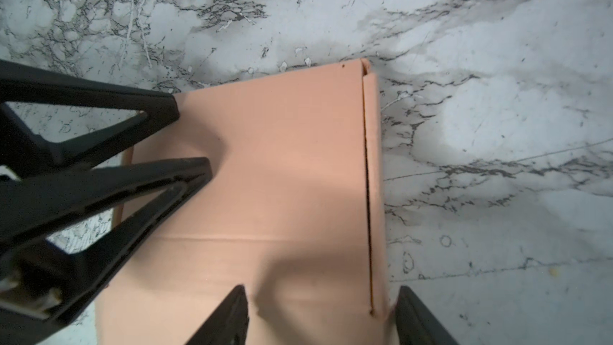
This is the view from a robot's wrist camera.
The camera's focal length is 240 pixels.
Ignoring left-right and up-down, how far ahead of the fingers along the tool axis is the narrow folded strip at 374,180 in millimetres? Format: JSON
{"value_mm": 22}
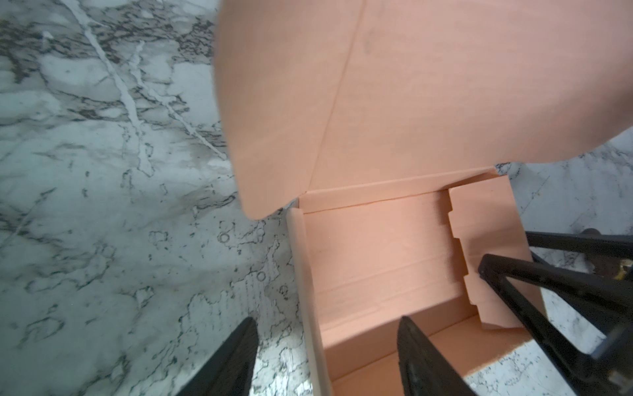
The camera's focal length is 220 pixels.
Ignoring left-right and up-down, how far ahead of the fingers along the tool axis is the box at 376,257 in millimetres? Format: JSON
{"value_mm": 59}
